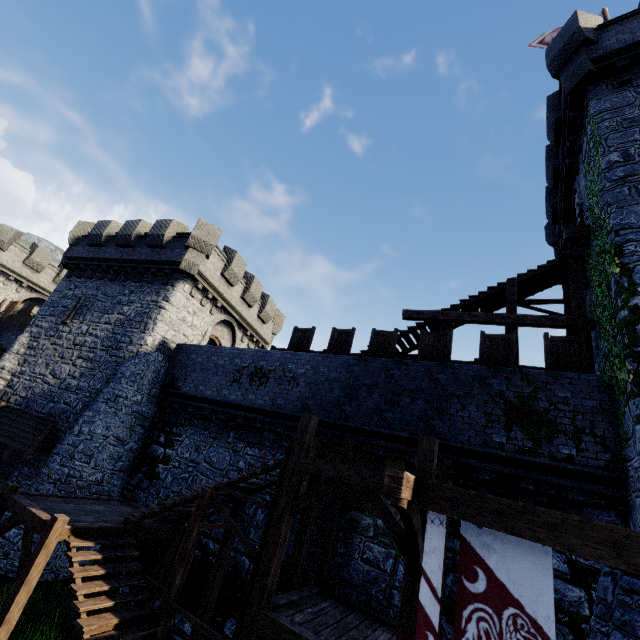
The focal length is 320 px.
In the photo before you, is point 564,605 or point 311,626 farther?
point 564,605

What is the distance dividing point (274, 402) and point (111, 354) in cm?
938

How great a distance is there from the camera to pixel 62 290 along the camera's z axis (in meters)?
19.8

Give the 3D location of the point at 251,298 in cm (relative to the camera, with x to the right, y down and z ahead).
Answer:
(-470, -148, 2197)

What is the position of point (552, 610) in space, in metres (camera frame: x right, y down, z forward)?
(2.87, 3.58, 3.94)

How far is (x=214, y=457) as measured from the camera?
13.2 metres

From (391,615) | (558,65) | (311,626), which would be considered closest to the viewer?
(311,626)

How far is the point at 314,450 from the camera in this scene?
11523 millimetres

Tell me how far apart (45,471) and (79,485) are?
5.46ft

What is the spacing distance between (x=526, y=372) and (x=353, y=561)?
7.51m

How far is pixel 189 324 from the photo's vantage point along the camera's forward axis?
18.0m

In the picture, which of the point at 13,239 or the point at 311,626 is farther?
the point at 13,239

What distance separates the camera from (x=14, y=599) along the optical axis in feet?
23.1

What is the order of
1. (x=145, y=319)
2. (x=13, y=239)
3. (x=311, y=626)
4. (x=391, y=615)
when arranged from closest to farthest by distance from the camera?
(x=311, y=626)
(x=391, y=615)
(x=145, y=319)
(x=13, y=239)

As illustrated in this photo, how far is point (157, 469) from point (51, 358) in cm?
893

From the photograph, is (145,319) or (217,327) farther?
(217,327)

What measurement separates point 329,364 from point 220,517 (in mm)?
6894

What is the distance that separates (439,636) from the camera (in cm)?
748

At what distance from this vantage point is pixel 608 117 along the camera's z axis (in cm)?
1001

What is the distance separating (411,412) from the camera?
1024cm

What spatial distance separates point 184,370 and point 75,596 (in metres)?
9.73

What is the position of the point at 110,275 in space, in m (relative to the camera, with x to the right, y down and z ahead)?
(-12.59, -2.67, 19.23)

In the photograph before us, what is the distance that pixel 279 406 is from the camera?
1249cm
